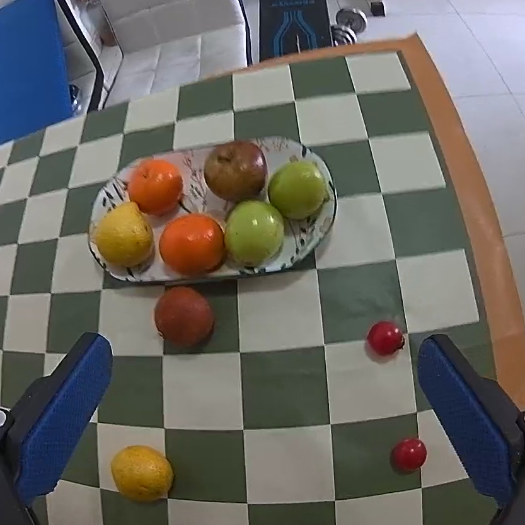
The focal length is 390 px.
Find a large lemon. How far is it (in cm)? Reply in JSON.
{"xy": [141, 472], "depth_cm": 27.3}
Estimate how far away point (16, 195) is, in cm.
50.3
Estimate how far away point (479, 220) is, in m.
0.360
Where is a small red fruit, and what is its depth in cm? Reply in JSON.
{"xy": [411, 452], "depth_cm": 26.7}
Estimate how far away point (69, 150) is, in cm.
51.7
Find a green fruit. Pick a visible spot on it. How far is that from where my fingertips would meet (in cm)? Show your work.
Where the fingertips would meet: at (265, 334), depth ≈ 12.9 cm
Green fruit: at (299, 190), depth ≈ 35.4 cm
Ahead = object depth − fingertip depth = 35.4 − 12.9 = 22.5 cm
Right of the fingertips ≈ 3.3 cm
Down from the fingertips ≈ -7.0 cm
Distance = √(ahead² + right² + down²) = √(22.5² + 3.3² + (-7.0)²) = 23.8 cm
